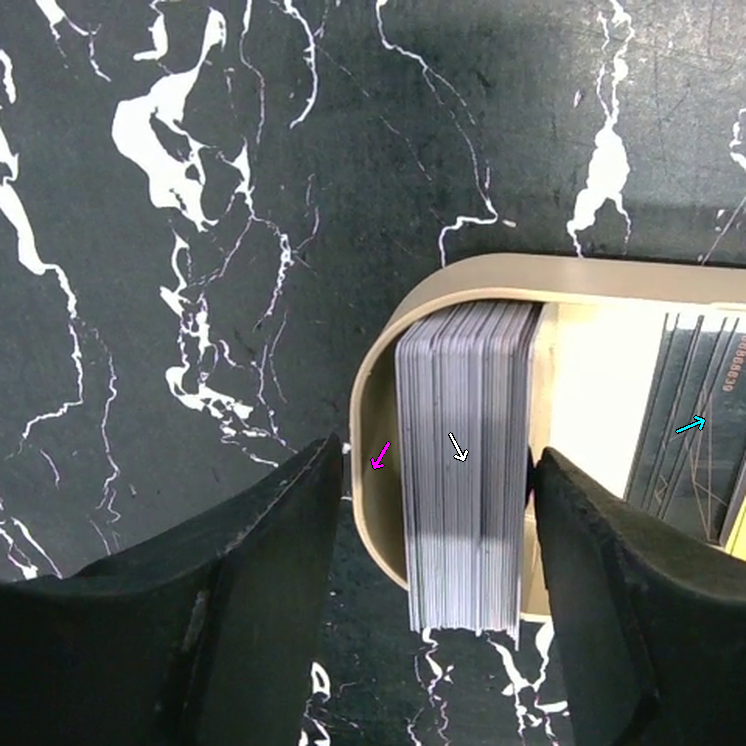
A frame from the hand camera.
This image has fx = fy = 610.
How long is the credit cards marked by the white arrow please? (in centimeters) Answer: about 8.3 centimeters
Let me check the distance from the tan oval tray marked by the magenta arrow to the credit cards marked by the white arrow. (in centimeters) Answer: about 3.3 centimeters
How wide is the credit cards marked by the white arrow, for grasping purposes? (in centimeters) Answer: about 2.7 centimeters
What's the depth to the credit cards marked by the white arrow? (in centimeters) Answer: about 13.4 centimeters
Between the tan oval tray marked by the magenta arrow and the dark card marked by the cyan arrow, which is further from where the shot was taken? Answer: the dark card
